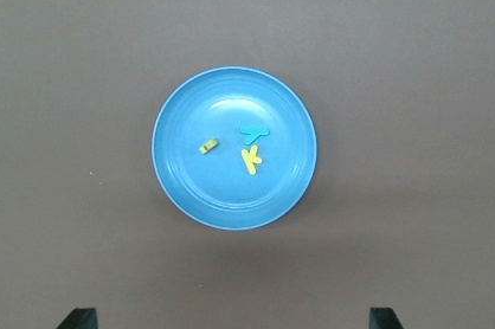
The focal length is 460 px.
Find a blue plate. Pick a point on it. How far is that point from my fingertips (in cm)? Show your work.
Where the fingertips would meet: pixel (235, 318), depth ≈ 16.4 cm
Blue plate: pixel (225, 101), depth ≈ 56.0 cm
Forward = object depth - fingertip depth = 56.0 - 16.4 = 39.6 cm
Right of the fingertips ≈ -3.7 cm
Down from the fingertips ≈ -11.5 cm
Total distance = √(forward² + right² + down²) = √(39.6² + (-3.7)² + (-11.5)²) = 41.4 cm
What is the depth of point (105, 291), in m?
0.598
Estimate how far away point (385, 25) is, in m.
0.550
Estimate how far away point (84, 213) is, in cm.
58.8
